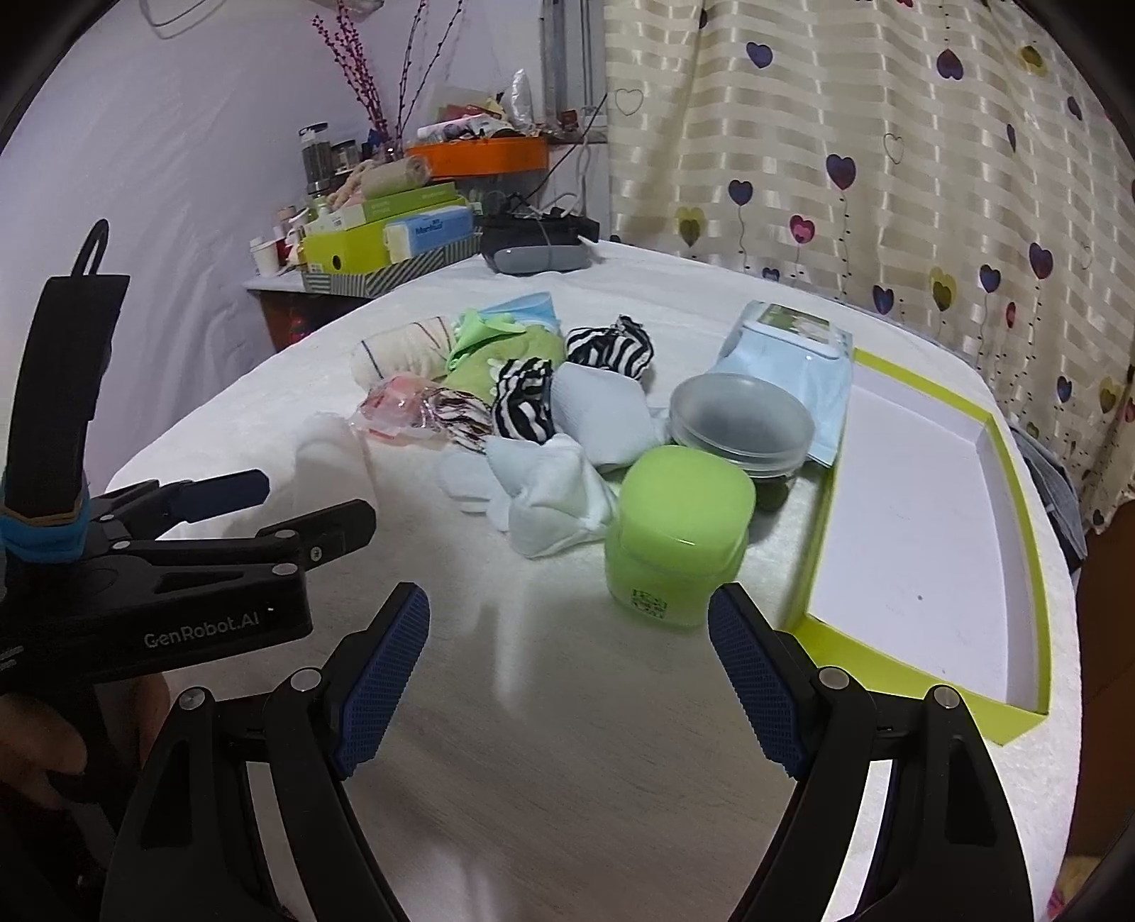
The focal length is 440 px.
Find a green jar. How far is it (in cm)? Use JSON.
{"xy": [679, 532], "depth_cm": 13.8}
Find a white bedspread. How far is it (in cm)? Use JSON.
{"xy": [569, 760], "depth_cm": 13.3}
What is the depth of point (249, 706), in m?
0.060
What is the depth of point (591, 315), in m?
0.409
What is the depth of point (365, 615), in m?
0.177
